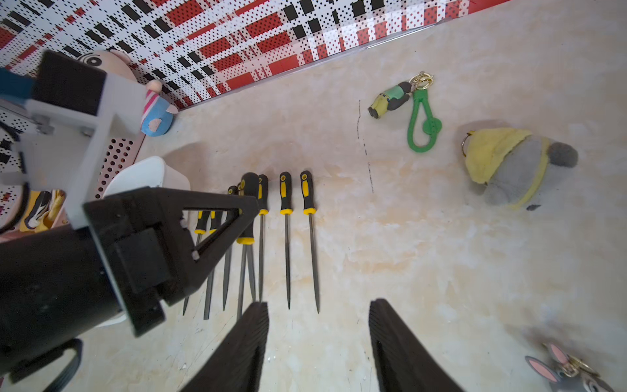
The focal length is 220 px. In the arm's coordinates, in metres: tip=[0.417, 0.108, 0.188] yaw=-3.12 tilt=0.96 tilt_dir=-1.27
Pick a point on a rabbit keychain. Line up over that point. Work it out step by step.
Rabbit keychain: at (573, 376)
Where the gripper would land: (375, 311)
Offset right in the picture ≈ 0.139 m
Offset up in the picture ≈ -0.037 m
Picture right, in the arm's axes = (cos(yaw), sin(yaw)) = (cos(-3.12), sin(-3.12)) = (-1.000, -0.022)
Picture up, in the arm's axes = (-sin(yaw), cos(yaw)) = (0.022, -1.000)
Move = offset right × picture right + offset up × picture up = 0.139 × (-1.000, -0.022) + (-0.037) × (0.022, -1.000) = (-0.140, 0.034) m
Goal = tip + move = (0.417, 0.108) + (-0.140, 0.034) = (0.277, 0.142) m
Distance to move = √((-0.140)² + 0.034²) = 0.144 m
Already lined up (within 0.02 m)? 0.144 ≥ 0.02, so no
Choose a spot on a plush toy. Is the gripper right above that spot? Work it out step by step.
Plush toy: at (514, 161)
Where the gripper would land: (375, 311)
Offset right in the picture ≈ 0.139 m
Offset up in the picture ≈ 0.113 m
Picture right, in the arm's axes = (cos(yaw), sin(yaw)) = (cos(-3.12), sin(-3.12)) = (-1.000, -0.022)
Picture up, in the arm's axes = (-sin(yaw), cos(yaw)) = (0.022, -1.000)
Move = offset right × picture right + offset up × picture up = 0.139 × (-1.000, -0.022) + 0.113 × (0.022, -1.000) = (-0.137, -0.116) m
Goal = tip + move = (0.417, 0.108) + (-0.137, -0.116) = (0.280, -0.008) m
Distance to move = √((-0.137)² + (-0.116)²) = 0.180 m
Lined up (within 0.02 m)? 0.180 ≥ 0.02, so no
